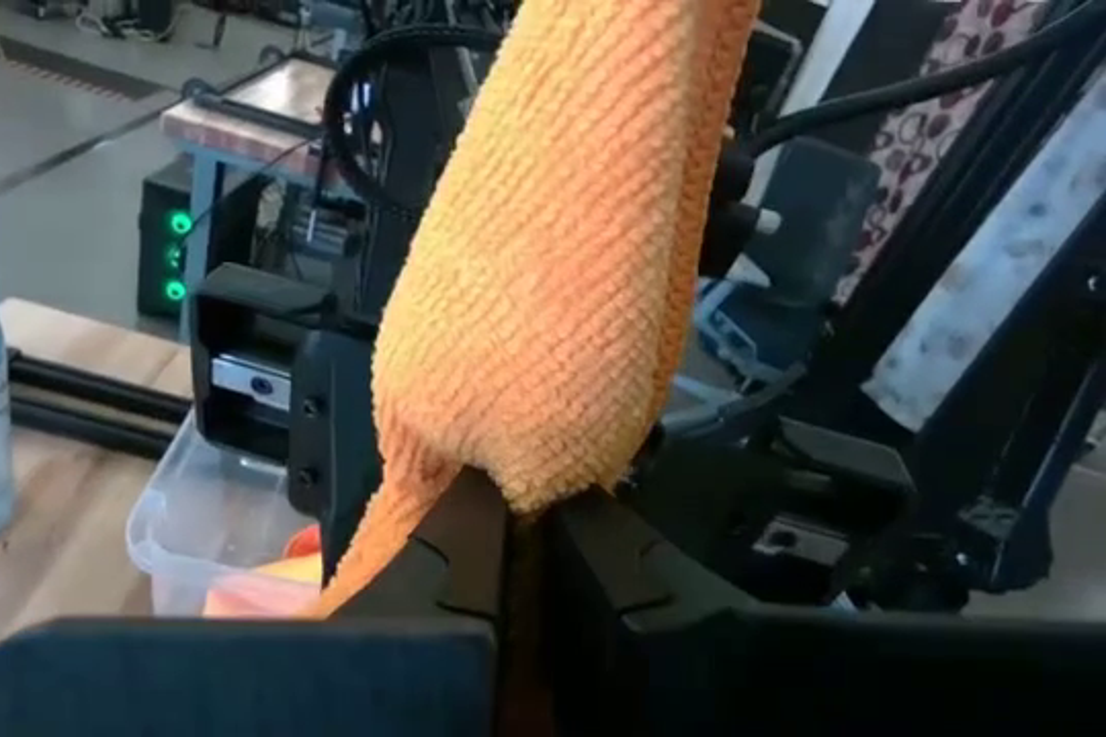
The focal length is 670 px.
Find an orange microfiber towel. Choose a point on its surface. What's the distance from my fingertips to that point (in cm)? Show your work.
Where the fingertips would meet: at (518, 490), depth ≈ 11.0 cm
Orange microfiber towel: at (537, 314), depth ≈ 8.7 cm
Ahead = object depth - fingertip depth = 8.7 - 11.0 = -2.3 cm
Right of the fingertips ≈ 0.0 cm
Down from the fingertips ≈ -2.7 cm
Straight-line distance = sqrt(ahead^2 + right^2 + down^2) = sqrt((-2.3)^2 + 0.0^2 + (-2.7)^2) = 3.5 cm
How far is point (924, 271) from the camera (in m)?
0.48
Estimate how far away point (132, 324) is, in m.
2.22
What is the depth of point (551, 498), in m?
0.09
